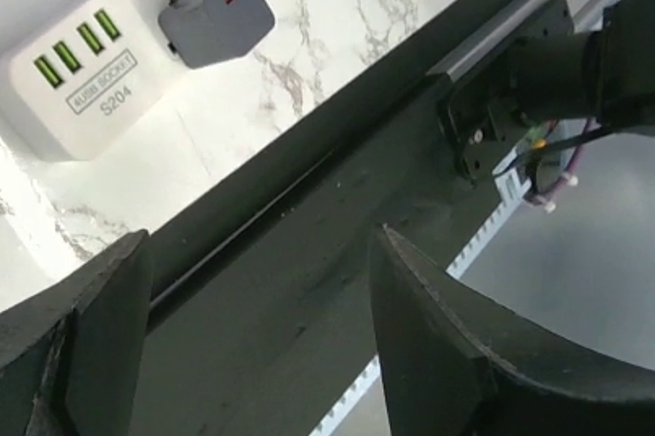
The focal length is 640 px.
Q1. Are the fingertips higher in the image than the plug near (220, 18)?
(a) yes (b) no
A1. (b) no

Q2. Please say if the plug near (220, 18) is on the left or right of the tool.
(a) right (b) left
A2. (b) left

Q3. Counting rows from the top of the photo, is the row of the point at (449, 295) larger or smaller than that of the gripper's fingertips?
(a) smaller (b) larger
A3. (b) larger

